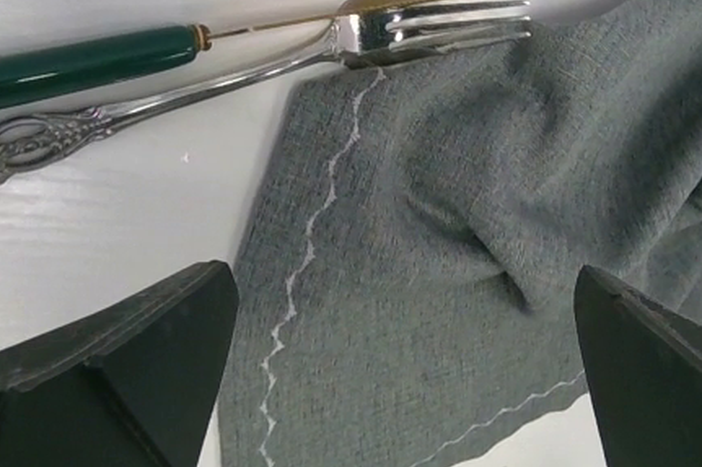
Operator: is it lined up with the silver fork near column 394, row 33 within 20 mm or not
Answer yes or no.
Robot: Yes
Operator: What distance is the cloth near column 655, row 140 from the robot's fingertips?
Robot: 210 mm
Operator: Teleop check — nudging the hand 47 mm forward, would it still be short of the silver fork near column 394, row 33? Answer yes or no.
Robot: Yes
